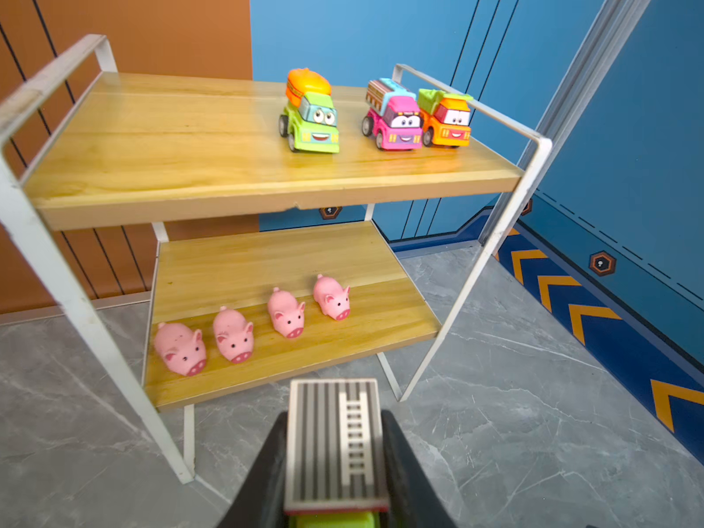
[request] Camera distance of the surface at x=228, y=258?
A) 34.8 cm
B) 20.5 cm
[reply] A) 34.8 cm
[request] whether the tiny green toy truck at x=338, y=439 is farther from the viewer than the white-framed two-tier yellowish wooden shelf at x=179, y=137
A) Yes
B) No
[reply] B) No
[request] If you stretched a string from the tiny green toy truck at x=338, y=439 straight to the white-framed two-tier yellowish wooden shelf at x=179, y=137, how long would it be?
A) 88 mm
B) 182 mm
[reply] B) 182 mm
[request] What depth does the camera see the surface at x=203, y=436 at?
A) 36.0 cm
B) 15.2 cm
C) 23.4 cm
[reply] A) 36.0 cm
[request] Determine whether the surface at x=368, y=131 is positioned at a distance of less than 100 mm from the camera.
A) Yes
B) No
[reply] B) No
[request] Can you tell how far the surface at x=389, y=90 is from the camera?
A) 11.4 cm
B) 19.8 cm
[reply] B) 19.8 cm
